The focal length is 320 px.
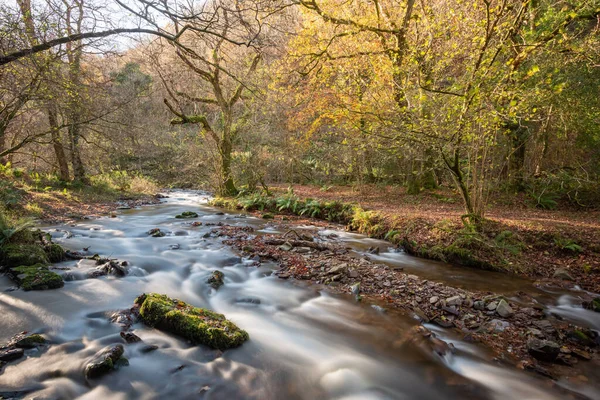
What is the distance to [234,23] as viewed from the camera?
5504 mm

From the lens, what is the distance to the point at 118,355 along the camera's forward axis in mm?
3484

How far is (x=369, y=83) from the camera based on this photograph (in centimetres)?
1106

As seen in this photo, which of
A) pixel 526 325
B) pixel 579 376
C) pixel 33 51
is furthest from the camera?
pixel 33 51

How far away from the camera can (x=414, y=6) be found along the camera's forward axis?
40.9 ft

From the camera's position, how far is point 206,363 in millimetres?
3564

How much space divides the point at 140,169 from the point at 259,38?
25789 millimetres

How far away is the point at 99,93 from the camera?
10.5m

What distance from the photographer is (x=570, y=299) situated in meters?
5.55

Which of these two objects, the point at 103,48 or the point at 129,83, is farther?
the point at 129,83

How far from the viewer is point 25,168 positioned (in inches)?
631

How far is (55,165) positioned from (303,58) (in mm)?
12446

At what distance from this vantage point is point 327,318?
4.88 m

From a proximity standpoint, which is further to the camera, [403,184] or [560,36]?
[403,184]

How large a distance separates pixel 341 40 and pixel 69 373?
44.0 ft

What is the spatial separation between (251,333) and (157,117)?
2812 centimetres

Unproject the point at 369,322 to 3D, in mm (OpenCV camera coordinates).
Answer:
(1008, 1777, 4648)

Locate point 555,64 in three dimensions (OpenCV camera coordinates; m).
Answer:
(6.72, -3.56, 8.42)

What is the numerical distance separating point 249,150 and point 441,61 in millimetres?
11265

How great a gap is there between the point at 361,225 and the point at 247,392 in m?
7.59

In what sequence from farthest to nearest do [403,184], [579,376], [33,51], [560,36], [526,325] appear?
[403,184] > [560,36] > [33,51] > [526,325] > [579,376]

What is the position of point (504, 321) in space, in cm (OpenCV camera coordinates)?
(294, 175, 461)

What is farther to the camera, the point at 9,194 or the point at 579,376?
the point at 9,194
